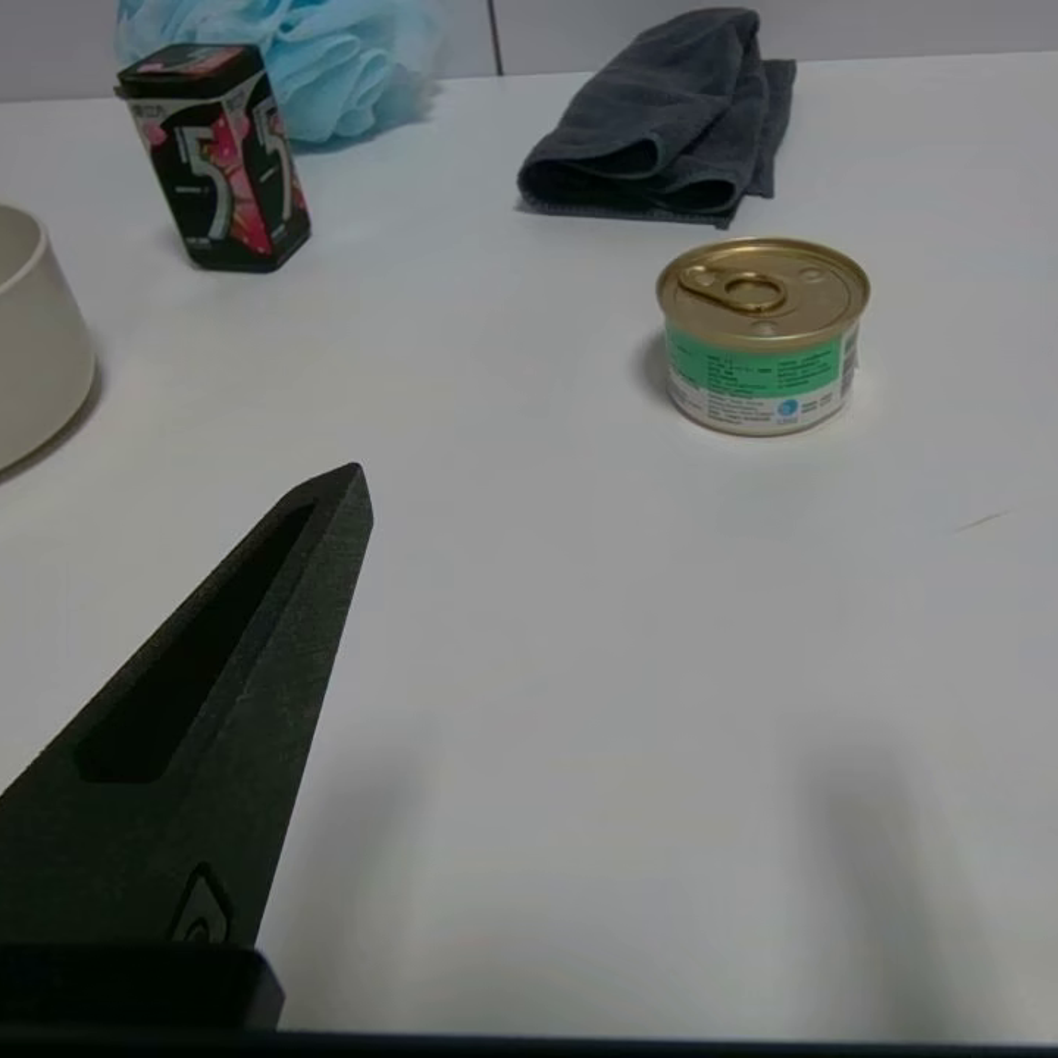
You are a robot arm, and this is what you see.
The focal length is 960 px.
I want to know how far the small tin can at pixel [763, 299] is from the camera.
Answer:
30.8 centimeters
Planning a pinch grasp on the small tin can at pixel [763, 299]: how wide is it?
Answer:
6.0 centimeters
